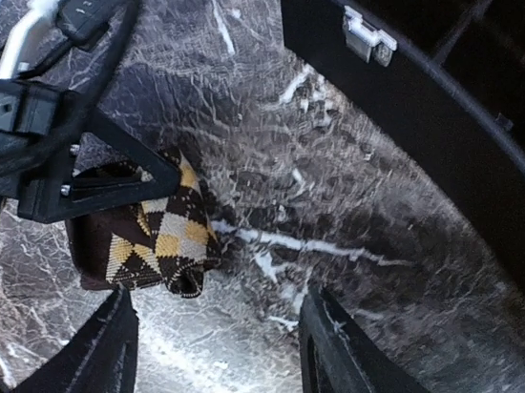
(1) relative to the black divided case near (413,21), is the marble down or up in the photo
Solution: Down.
(2) is the marble right of my fingertips? Reply YES or NO.
Solution: YES.
(3) Which direction, right or left, gets the marble over to the black divided case near (413,21)?
Solution: Right.
(4) Does a 80 mm forward stroke of the gripper carry the fingertips past the black divided case near (413,21)? Reply YES or NO.
Solution: NO.
